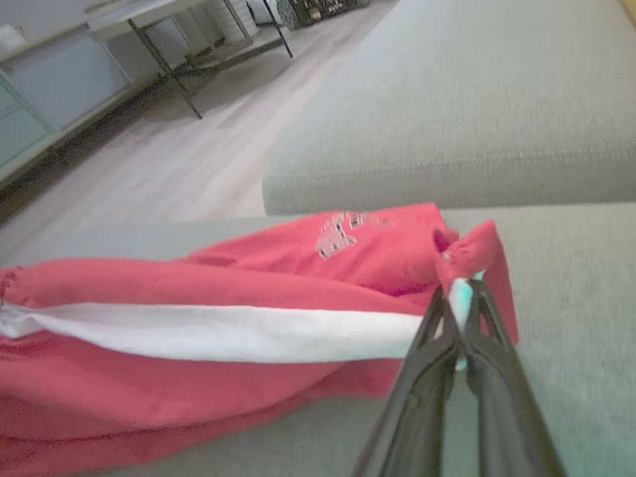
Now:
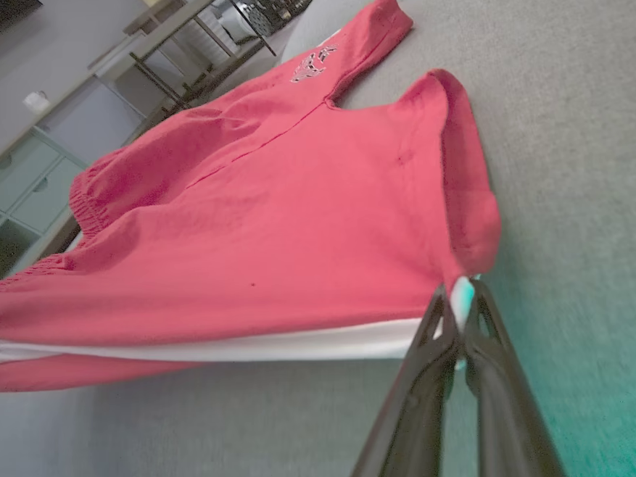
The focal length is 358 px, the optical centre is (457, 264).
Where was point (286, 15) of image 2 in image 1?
[315, 15]
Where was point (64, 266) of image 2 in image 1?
out of view
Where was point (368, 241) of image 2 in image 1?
out of view
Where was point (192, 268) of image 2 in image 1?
out of view
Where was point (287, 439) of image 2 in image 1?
out of view
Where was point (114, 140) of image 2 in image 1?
[87, 99]
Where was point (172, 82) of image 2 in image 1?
[172, 54]
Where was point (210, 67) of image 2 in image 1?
[220, 42]
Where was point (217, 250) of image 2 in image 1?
out of view
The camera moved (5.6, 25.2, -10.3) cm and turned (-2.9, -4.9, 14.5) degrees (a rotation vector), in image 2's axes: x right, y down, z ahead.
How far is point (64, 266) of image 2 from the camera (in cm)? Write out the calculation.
In image 1: out of view, so can't triangulate
Depth by eye ≈ 21.9 cm
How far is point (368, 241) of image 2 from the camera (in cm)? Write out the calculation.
In image 1: out of view, so can't triangulate
Depth by eye ≈ 15.3 cm
